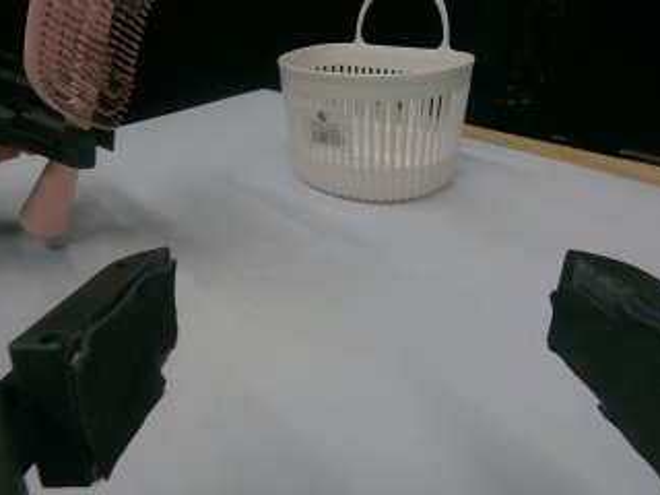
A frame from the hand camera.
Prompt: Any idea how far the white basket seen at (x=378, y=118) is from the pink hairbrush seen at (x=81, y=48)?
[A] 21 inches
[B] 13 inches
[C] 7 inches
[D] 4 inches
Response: [C]

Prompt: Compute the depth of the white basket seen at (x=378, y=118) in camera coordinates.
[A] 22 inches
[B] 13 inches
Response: [B]

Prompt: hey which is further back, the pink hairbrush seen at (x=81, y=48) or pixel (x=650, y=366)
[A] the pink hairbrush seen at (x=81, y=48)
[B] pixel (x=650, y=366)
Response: [A]

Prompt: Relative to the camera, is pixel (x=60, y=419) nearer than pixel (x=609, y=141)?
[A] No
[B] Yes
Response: [B]

